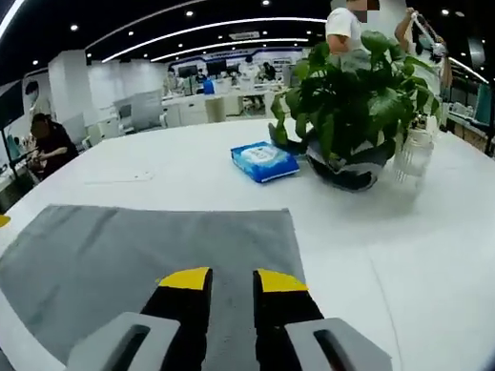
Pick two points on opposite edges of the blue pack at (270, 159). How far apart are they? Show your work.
Actual size ≈ 12.7 cm
Edges: (239, 167), (291, 155)
Size in pixels = √((291 − 239)² + (167 − 155)²) = 53 px
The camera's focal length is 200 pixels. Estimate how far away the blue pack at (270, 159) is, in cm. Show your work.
Depth = focal length × actual size ÷ size in pixels = 200 × 12.7 ÷ 53 = 47.9 cm
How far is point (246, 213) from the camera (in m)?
0.347
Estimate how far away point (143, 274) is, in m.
0.243
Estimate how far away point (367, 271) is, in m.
0.195
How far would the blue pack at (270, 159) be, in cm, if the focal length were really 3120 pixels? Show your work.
Depth = focal length × actual size ÷ size in pixels = 3120 × 12.7 ÷ 53 = 747.6 cm
